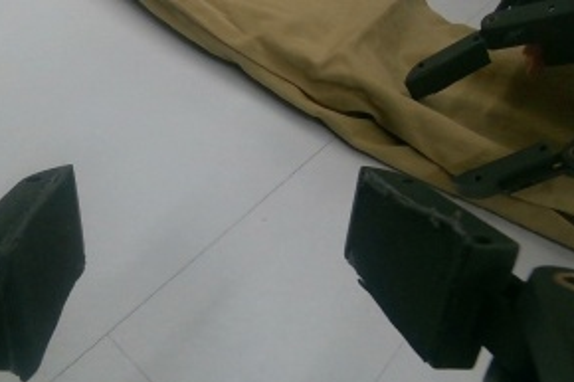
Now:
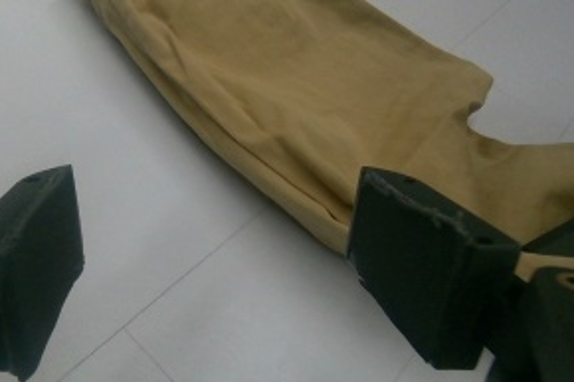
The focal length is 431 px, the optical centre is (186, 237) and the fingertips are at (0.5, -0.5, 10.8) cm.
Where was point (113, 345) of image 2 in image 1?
[97, 351]
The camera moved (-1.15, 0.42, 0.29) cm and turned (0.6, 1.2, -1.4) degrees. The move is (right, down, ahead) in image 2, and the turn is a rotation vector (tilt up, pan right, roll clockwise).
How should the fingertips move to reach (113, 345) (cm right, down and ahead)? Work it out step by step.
Same point in image 1: (97, 351)
Lens distortion: small
With the camera's turn undone = (97, 351) rotated by (-0.6, -1.2, 1.4) degrees = (84, 354)
Disparity in x = 84 − 113 = -29 px
Pixels from centre = 84 − 186 = -102 px
Depth = (focal length × move right − pixels from centre × move ahead) ÷ disparity = (431 × (-1.15) − (-102) × 0.29) ÷ (-29) = (-495.65 − (-29.58)) ÷ (-29) = -466.07 ÷ (-29) = 16.1 cm
Right of the camera = (x − centre x) × depth ÷ focal length = (113 − 186) × 16.1 ÷ 431 = -2.7 cm
Down from the camera = (y − centre y) × depth ÷ focal length = (345 − 237) × 16.1 ÷ 431 = 4.0 cm
Offset = (right, down, depth) − fingertips = (-2.7, 4.0, 16.1) − (0.5, -0.5, 10.8) = (-3.2, 4.5, 5.3) cm
Between the fingers? no
